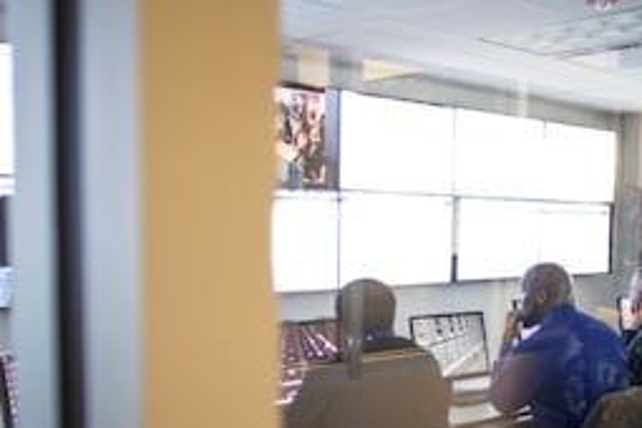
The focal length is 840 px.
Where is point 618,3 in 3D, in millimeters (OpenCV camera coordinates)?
(1265, -880, 3686)

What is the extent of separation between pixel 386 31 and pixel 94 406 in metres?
3.51

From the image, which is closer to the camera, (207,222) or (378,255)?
(207,222)

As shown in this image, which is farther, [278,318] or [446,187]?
[446,187]

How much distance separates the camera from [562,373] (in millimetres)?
2989

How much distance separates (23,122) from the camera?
49 centimetres

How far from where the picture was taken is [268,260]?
1.59 feet

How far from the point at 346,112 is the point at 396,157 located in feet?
1.15

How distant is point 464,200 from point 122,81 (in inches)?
87.9

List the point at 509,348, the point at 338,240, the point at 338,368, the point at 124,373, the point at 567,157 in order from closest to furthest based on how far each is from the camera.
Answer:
the point at 124,373 → the point at 338,240 → the point at 338,368 → the point at 509,348 → the point at 567,157

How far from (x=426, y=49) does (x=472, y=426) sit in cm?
220

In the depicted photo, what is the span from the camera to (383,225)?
224cm

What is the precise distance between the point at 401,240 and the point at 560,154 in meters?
1.60

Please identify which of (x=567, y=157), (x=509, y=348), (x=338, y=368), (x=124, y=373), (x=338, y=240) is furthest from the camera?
(x=567, y=157)

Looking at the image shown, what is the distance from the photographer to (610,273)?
3544 mm

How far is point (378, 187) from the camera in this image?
223 cm

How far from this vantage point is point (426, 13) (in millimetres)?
3746

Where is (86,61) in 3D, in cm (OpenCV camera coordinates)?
(-13, -8, 47)

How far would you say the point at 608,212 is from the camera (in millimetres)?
3771

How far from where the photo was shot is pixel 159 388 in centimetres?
43

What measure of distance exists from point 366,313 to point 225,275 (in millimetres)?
1894

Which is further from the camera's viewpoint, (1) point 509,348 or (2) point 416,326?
(1) point 509,348

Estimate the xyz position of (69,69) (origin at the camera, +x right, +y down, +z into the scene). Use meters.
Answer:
(-0.14, -0.08, 0.48)
